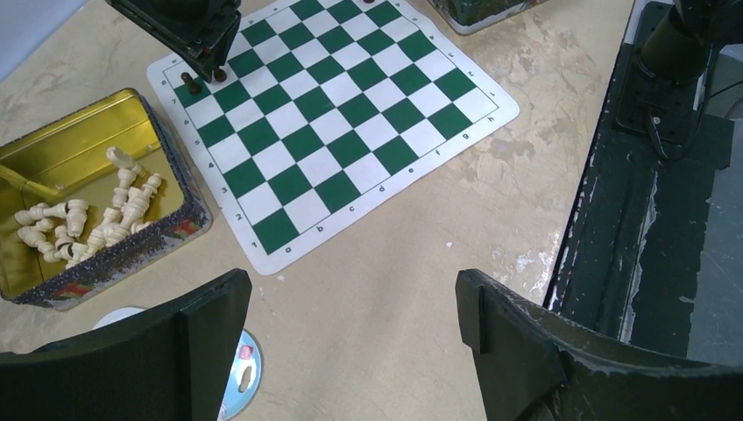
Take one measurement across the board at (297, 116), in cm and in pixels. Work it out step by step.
Actual size ≈ 33.2 cm
Endpoints: (203, 175), (438, 31)
Size in the image = √((438 - 203)² + (175 - 31)²) = 276 px
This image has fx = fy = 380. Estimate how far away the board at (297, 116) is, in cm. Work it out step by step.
Distance = focal length · actual size / size in the image = 380 · 33.2 / 276 = 45.7 cm
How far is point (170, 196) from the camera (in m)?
0.40
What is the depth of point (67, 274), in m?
0.32
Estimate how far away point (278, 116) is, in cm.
43.4
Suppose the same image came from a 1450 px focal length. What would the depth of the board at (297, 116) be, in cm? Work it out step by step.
Distance = focal length · actual size / size in the image = 1450 · 33.2 / 276 = 174.4 cm
